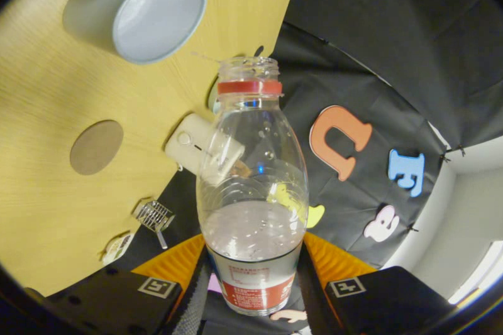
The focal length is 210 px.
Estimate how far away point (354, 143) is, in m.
0.92
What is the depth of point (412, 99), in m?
0.92
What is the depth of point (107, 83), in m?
0.22
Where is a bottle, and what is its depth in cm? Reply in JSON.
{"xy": [251, 174], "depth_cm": 9.3}
